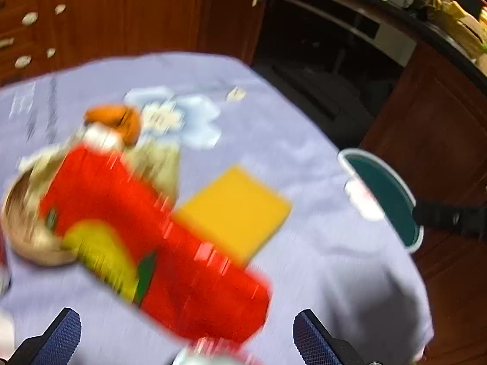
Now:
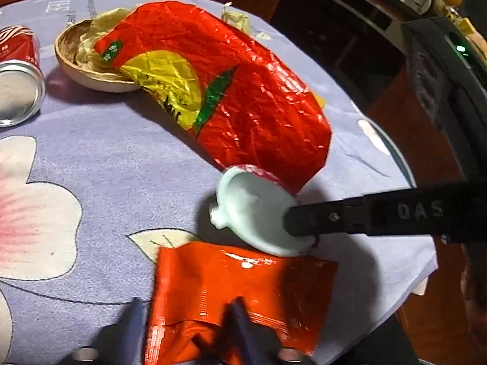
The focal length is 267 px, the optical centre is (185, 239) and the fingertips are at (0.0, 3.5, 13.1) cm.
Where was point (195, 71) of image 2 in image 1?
[124, 245]
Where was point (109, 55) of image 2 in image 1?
[52, 221]
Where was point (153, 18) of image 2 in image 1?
[77, 181]
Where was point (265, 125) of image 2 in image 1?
[197, 301]
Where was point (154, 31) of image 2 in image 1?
[81, 197]
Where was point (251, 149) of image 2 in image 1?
[187, 321]
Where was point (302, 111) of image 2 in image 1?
[230, 288]
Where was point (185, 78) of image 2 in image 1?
[118, 250]
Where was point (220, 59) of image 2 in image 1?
[142, 235]
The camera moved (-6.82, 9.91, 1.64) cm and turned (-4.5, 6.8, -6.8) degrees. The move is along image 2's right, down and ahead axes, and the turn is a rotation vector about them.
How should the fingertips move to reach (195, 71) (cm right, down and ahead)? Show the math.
In image 1: (124, 245)
Lens distortion: too large to triangulate
Depth by eye ≈ 15.4 cm
Right of the camera ≈ 0.7 cm
Down from the camera ≈ -11.3 cm
From the fingertips = (right, down, depth) - fingertips = (0.7, -11.3, 15.4) - (0.0, 3.5, 13.1) = (0.7, -14.8, 2.3) cm
Between the fingers? no
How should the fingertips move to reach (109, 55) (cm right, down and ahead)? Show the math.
In image 1: (52, 221)
Lens distortion: too large to triangulate
Depth by eye ≈ 16.2 cm
Right of the camera ≈ -5.7 cm
Down from the camera ≈ -14.0 cm
From the fingertips = (right, down, depth) - fingertips = (-5.7, -14.0, 16.2) - (0.0, 3.5, 13.1) = (-5.7, -17.5, 3.1) cm
Between the fingers? no
